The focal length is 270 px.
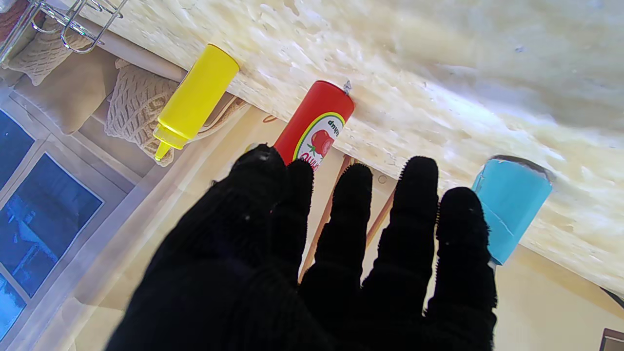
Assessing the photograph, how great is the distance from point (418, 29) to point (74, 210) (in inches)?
26.07

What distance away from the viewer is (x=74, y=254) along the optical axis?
49.4cm

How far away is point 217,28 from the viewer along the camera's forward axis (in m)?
0.27

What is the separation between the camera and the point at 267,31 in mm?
213

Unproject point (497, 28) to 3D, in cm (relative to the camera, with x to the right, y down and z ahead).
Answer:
(7.5, -6.1, 10.5)

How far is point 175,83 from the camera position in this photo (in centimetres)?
58.7

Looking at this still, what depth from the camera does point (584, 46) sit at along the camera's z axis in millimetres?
92

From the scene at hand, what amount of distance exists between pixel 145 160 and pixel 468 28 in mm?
582

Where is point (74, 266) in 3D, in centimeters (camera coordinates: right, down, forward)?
(-43.0, 15.9, 48.1)

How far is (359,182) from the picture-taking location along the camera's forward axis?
5.48 inches

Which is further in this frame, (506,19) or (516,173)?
(516,173)

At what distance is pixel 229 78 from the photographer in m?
0.34

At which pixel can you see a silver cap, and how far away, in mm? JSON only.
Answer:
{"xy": [348, 86], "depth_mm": 222}

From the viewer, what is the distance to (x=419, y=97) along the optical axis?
0.18 m

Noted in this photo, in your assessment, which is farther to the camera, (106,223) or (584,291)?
(106,223)

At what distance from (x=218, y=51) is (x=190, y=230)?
319mm

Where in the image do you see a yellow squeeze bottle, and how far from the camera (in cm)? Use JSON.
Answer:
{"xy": [196, 98], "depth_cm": 32.2}

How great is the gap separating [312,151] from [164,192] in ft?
1.28

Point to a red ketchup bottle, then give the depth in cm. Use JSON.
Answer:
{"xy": [317, 127], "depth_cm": 23.4}

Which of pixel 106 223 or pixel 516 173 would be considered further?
pixel 106 223
